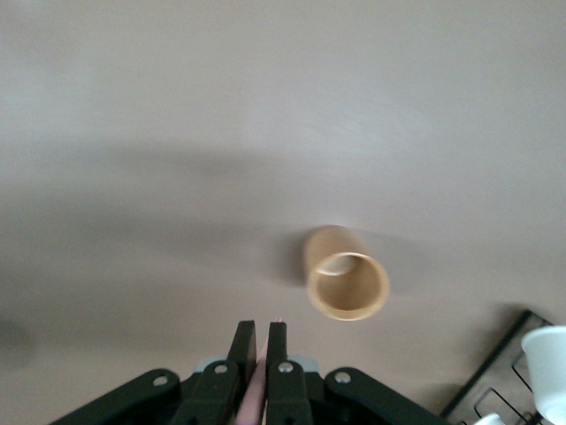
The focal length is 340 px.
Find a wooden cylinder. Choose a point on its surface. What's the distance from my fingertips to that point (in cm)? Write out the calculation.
Where the fingertips would meet: pixel (262, 338), depth ~ 16.4 cm
Wooden cylinder: pixel (344, 279), depth ~ 44.5 cm
Ahead = object depth - fingertip depth = 44.5 - 16.4 = 28.1 cm
Right of the fingertips ~ 8.8 cm
Down from the fingertips ~ 2.5 cm
Distance = sqrt(ahead**2 + right**2 + down**2) = sqrt(28.1**2 + 8.8**2 + 2.5**2) = 29.6 cm
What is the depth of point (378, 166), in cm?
46.4
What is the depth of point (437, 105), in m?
0.447
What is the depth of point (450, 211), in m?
0.475
